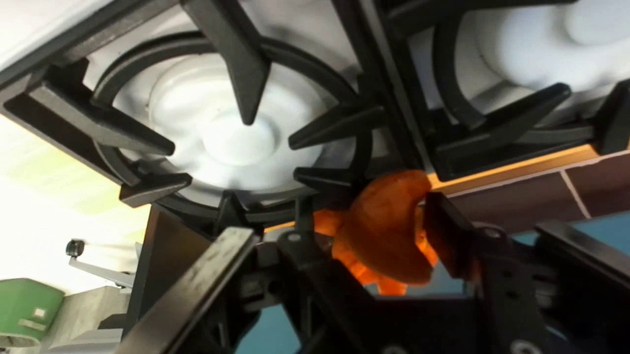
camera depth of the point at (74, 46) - 11.6 cm
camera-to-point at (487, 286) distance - 9.0 cm
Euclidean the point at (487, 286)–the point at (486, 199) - 14.3 cm
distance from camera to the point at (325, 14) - 11.4 cm
